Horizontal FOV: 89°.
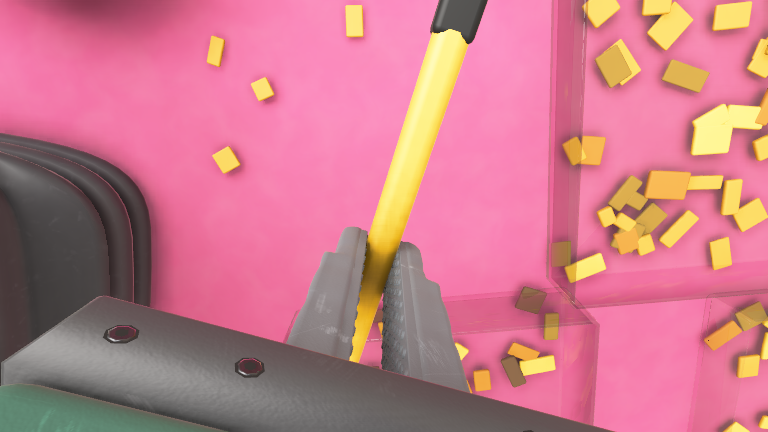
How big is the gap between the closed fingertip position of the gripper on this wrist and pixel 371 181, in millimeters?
321

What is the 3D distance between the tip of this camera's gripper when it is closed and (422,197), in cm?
32.7

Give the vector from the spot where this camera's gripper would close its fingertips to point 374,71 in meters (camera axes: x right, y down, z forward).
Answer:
(-0.007, -0.190, 0.277)

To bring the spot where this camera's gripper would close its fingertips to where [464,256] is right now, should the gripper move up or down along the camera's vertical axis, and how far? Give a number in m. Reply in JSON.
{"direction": "down", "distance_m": 0.035}

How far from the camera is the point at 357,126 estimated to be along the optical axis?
0.480 metres

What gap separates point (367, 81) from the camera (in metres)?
0.465

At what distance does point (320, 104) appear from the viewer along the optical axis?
473mm

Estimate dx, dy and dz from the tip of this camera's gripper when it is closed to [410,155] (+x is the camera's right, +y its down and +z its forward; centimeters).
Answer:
(1.4, -4.3, -3.2)

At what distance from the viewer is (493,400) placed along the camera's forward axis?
0.245 feet

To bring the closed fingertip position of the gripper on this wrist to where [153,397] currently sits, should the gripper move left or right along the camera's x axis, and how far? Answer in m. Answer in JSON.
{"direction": "left", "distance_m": 0.028}

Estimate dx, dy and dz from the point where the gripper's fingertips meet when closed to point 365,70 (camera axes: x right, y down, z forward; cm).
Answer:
(-1.8, -19.2, 27.6)

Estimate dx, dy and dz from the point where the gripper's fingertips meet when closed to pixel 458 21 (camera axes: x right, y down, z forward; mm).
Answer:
(30, -88, -48)

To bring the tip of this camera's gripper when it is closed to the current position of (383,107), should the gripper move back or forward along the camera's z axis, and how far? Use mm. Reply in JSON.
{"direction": "forward", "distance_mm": 288}

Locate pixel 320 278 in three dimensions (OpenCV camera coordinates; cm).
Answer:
(-2.0, 2.0, 12.2)

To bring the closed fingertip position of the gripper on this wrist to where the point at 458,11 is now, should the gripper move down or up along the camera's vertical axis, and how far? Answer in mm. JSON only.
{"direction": "up", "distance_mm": 91}

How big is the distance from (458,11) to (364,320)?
13.1cm

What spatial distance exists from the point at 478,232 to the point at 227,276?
1.139ft

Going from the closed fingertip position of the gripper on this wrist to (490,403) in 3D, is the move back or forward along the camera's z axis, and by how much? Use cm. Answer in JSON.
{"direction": "back", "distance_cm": 11.1}

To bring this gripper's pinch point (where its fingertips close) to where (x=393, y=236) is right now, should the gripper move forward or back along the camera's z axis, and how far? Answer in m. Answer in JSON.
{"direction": "back", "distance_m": 0.020}
